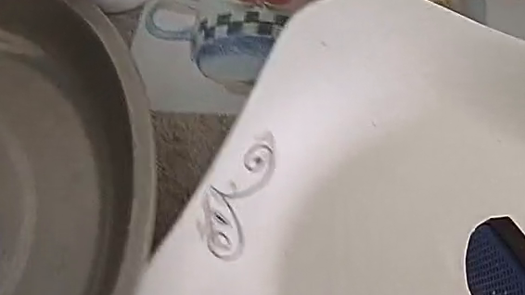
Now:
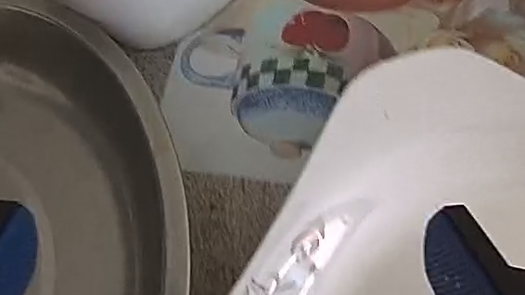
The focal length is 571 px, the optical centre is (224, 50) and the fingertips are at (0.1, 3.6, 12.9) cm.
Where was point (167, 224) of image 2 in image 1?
[136, 155]
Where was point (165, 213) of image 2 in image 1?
[134, 146]
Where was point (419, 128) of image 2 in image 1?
[355, 55]
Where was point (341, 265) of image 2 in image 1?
[293, 175]
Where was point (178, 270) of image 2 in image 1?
[145, 194]
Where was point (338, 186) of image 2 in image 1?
[283, 108]
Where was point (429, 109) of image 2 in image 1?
[363, 39]
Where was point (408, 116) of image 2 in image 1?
[343, 45]
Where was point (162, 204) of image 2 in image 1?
[132, 139]
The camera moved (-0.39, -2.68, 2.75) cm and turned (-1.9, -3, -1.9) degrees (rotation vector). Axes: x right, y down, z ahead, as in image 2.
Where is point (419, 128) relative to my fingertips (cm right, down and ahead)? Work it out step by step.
In image 1: (355, 55)
Lens distortion: small
Corrected for the turn = (355, 55) rotated by (1.9, 3, 1.9) degrees = (387, 41)
Disparity in y = 41 − 128 = -87 px
Pixels from centre = 41 − 50 = -9 px
Depth = (focal length × move down − pixels from centre × move ahead) / disparity = (571 × (-2.68) − (-9) × 2.75) / (-87) = (-1530.28 − (-24.75)) / (-87) = -1505.53 / (-87) = 17.3 cm
Right of the camera ≈ 6.2 cm
Down from the camera ≈ 2.5 cm
From the fingertips = (right, down, depth) − fingertips = (6.2, 2.5, 17.3) − (0.1, 3.6, 12.9) = (6.1, -1.1, 4.4) cm
Between the fingers? no
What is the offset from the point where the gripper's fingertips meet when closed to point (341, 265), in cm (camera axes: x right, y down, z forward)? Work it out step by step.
In image 1: (293, 175)
Lens distortion: too large to triangulate
Estimated depth ≈ 15.8 cm
Right of the camera ≈ 3.5 cm
Down from the camera ≈ 6.4 cm
From the fingertips = (right, down, depth) − fingertips = (3.5, 6.4, 15.8) − (0.1, 3.6, 12.9) = (3.4, 2.8, 2.9) cm
Between the fingers? no
